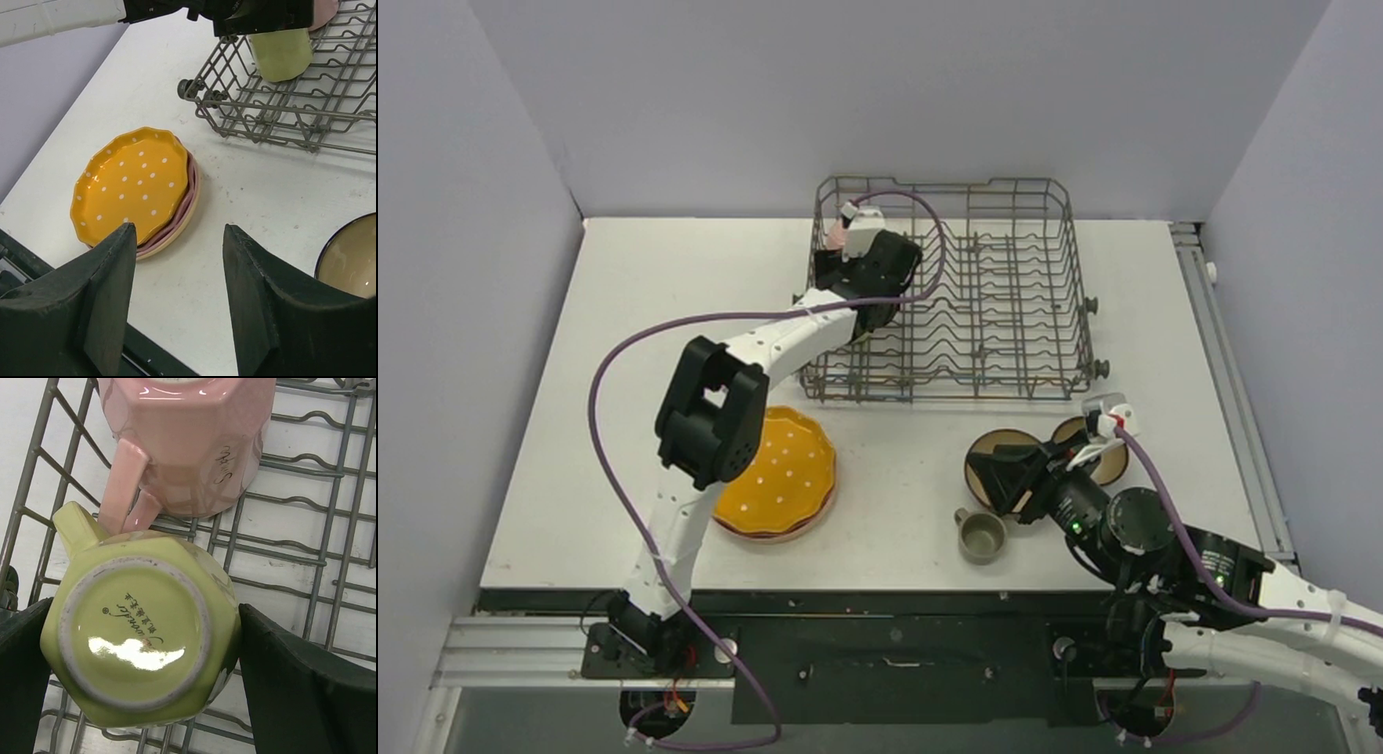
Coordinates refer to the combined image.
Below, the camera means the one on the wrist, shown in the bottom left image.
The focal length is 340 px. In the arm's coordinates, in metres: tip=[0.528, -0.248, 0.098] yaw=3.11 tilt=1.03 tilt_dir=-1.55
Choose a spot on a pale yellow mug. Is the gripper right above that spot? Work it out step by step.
Pale yellow mug: pixel (139, 648)
Going straight down, the gripper lands at: (147, 608)
Error right in the image: about 0.004 m
Error up in the image: about -0.013 m
Image right, in the arm's axes = (cos(yaw), sin(yaw)) = (cos(3.11), sin(3.11)) = (-1.000, 0.032)
Image up, in the arm's axes = (-sin(yaw), cos(yaw)) = (-0.032, -1.000)
Move = error right * image right + error up * image up = 0.004 * (-1.000, 0.032) + (-0.013) * (-0.032, -1.000) = (-0.004, 0.013) m
New position = tip + move = (0.528, -0.248) + (-0.004, 0.013) = (0.524, -0.235) m
Length of the move = sqrt((-0.004)^2 + 0.013^2) = 0.014 m
Lined up (within 0.02 m)? 0.014 < 0.02, so yes
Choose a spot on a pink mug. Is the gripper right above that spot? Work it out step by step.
Pink mug: pixel (185, 441)
Going straight down, the gripper lands at: (147, 608)
Error right in the image: about 0.018 m
Error up in the image: about 0.062 m
Image right, in the arm's axes = (cos(yaw), sin(yaw)) = (cos(3.11), sin(3.11)) = (-1.000, 0.032)
Image up, in the arm's axes = (-sin(yaw), cos(yaw)) = (-0.032, -1.000)
Move = error right * image right + error up * image up = 0.018 * (-1.000, 0.032) + 0.062 * (-0.032, -1.000) = (-0.020, -0.061) m
New position = tip + move = (0.528, -0.248) + (-0.020, -0.061) = (0.508, -0.309) m
Length of the move = sqrt((-0.020)^2 + (-0.061)^2) = 0.064 m
Lined up (within 0.02 m)? 0.064 >= 0.02, so no
